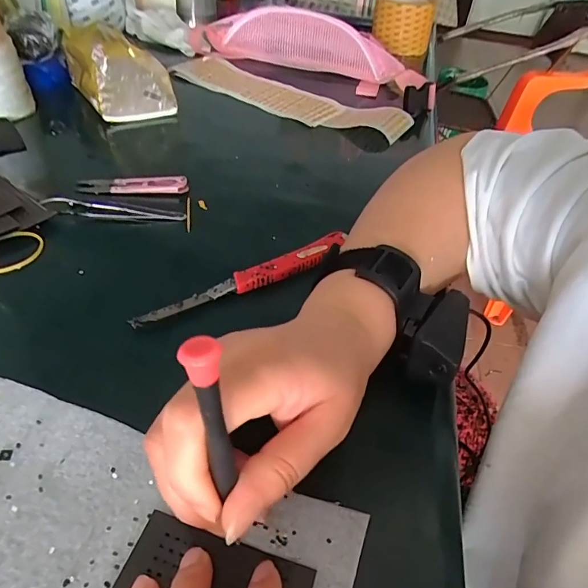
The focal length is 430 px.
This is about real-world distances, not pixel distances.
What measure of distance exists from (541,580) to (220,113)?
56.4 cm

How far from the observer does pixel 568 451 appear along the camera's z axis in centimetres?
23.9

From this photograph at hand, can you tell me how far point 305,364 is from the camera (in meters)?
0.183

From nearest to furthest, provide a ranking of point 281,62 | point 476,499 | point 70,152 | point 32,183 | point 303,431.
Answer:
point 303,431 → point 476,499 → point 32,183 → point 70,152 → point 281,62

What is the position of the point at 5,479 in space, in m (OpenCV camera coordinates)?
(-0.142, 0.092, 0.212)

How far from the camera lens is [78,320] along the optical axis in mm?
383

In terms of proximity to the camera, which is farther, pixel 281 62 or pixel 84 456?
pixel 281 62

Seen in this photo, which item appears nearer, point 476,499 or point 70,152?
point 476,499

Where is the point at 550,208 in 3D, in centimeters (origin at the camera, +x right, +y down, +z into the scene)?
(15.4, -5.1, 25.6)

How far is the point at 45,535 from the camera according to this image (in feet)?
0.635

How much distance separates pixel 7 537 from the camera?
19.1 centimetres

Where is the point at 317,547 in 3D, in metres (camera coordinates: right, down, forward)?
(0.011, 0.120, 0.197)

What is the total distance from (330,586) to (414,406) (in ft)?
0.388

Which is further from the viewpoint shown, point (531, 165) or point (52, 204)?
point (52, 204)

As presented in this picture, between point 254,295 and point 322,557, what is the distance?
18.6 centimetres

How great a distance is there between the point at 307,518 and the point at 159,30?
0.788 meters

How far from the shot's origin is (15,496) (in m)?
0.204

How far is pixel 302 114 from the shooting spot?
0.575 metres

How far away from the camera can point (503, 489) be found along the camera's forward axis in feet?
0.858

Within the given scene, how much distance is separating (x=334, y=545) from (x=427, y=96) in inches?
22.04

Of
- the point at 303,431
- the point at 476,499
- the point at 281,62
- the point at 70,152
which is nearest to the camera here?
the point at 303,431

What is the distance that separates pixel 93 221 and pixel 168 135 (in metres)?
0.224

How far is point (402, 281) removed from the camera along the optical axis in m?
0.259
